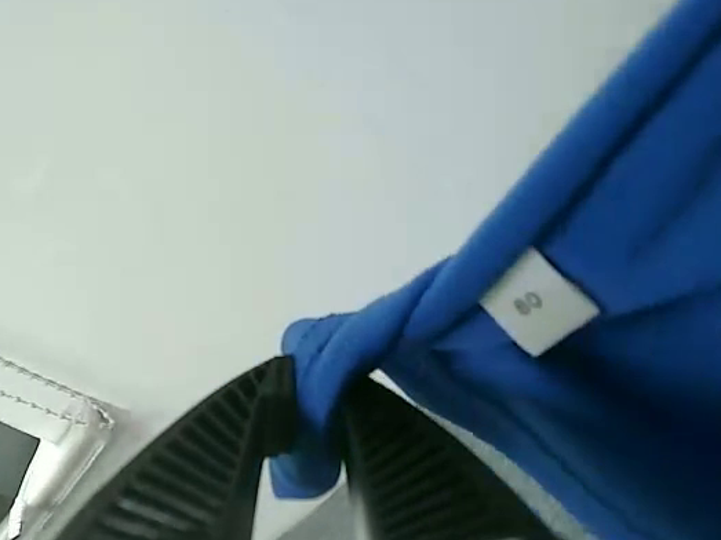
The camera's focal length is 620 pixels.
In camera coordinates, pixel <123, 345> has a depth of 58.5 cm.
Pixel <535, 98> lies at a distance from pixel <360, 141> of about 15.3 cm.
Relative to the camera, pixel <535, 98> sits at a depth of 53.2 cm.
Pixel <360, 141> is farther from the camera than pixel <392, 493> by 42.8 cm.
